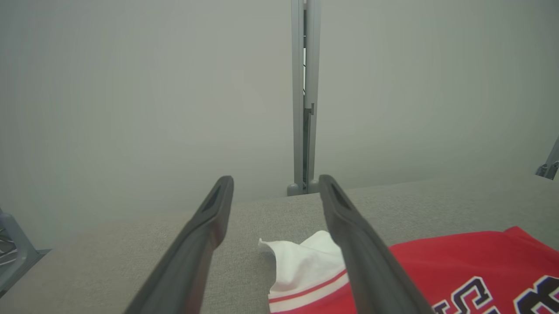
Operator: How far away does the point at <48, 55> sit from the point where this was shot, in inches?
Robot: about 19.3 in
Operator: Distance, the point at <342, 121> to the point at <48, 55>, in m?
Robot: about 0.799 m
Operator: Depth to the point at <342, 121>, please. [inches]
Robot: about 26.4 in
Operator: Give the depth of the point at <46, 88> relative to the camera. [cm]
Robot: about 52.1 cm
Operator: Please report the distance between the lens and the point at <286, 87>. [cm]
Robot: about 60.1 cm
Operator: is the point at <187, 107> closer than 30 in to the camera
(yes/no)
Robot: yes
